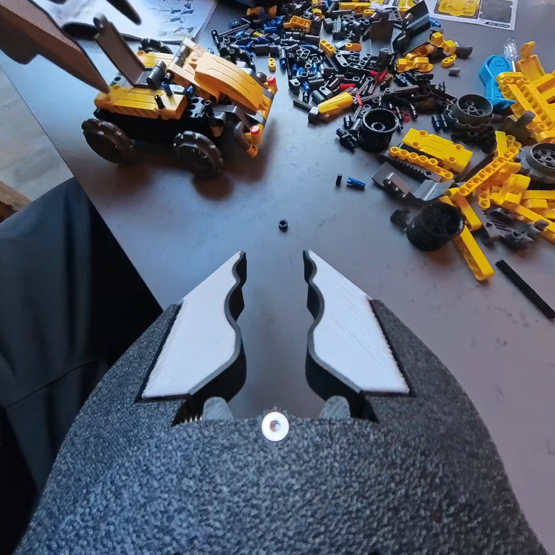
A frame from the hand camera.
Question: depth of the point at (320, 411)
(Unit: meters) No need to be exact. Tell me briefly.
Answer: From the lens, the point at (320, 411) is about 0.14 meters away.

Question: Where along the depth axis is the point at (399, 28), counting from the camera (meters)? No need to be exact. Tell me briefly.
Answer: Relative to the camera, the point at (399, 28) sits at a depth of 0.27 meters.

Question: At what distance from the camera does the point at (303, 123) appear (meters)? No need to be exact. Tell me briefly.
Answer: Along the camera's viewing axis, the point at (303, 123) is 0.23 meters out.

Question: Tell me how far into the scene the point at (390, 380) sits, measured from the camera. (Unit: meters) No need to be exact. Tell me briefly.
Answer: From the lens, the point at (390, 380) is about 0.07 meters away.

